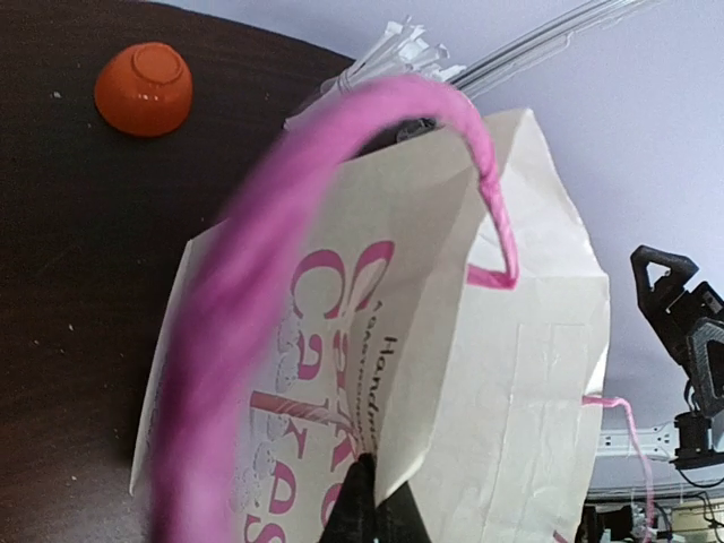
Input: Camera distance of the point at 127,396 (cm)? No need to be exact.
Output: about 27cm
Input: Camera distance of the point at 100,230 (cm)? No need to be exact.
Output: about 28cm
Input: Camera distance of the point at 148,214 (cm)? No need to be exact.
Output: about 32cm
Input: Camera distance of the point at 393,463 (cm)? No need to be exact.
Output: about 8cm
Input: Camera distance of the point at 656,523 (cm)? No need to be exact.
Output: about 55cm
